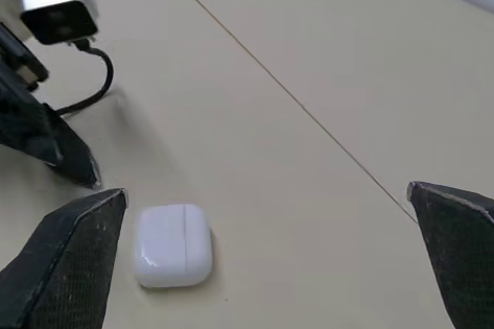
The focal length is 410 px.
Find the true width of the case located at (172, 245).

The span of the case located at (172, 245) from edge to edge is 4.1 cm.

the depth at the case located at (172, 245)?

The estimated depth of the case located at (172, 245) from the camera is 21.9 cm.

